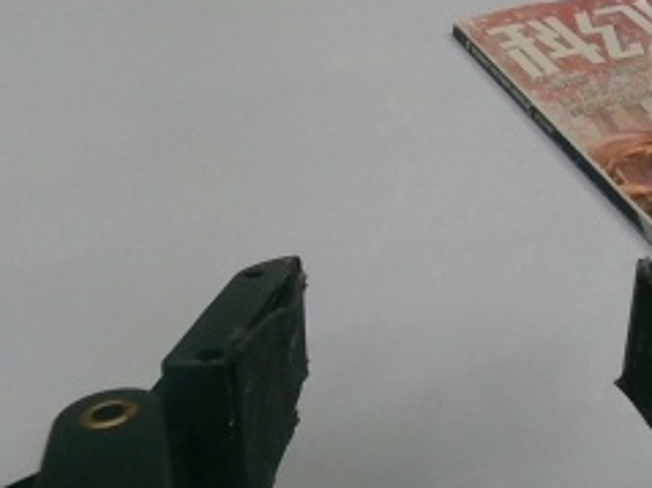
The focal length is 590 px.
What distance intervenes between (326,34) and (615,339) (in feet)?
0.614

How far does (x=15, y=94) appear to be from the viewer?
24.3 cm

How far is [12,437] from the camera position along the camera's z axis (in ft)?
0.492

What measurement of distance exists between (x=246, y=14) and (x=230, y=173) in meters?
0.110

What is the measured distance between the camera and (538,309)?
0.171 meters

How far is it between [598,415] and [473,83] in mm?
154

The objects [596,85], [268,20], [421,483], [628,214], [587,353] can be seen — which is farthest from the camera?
[268,20]

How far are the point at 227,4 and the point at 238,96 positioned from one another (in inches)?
2.96

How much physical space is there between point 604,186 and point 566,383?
83mm

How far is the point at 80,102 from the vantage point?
0.240 metres

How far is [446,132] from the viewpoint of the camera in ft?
0.746

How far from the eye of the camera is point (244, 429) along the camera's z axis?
0.073m

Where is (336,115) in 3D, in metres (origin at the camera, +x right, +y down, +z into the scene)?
(0.005, -0.050, 0.234)

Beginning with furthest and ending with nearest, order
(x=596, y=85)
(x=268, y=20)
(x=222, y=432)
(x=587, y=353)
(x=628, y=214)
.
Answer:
(x=268, y=20) > (x=596, y=85) > (x=628, y=214) > (x=587, y=353) > (x=222, y=432)

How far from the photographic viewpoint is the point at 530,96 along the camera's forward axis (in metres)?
0.232

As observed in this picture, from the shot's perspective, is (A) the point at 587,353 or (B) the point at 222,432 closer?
(B) the point at 222,432

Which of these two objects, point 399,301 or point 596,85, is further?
point 596,85

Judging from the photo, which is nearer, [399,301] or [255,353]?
[255,353]

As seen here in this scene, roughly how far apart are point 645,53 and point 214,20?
0.643 ft

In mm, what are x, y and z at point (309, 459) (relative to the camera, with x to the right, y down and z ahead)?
(-4, 52, 143)

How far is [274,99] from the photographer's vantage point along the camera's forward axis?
0.241m

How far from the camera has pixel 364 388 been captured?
0.155 m

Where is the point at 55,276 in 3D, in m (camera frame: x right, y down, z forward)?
(-0.077, 0.010, 0.183)
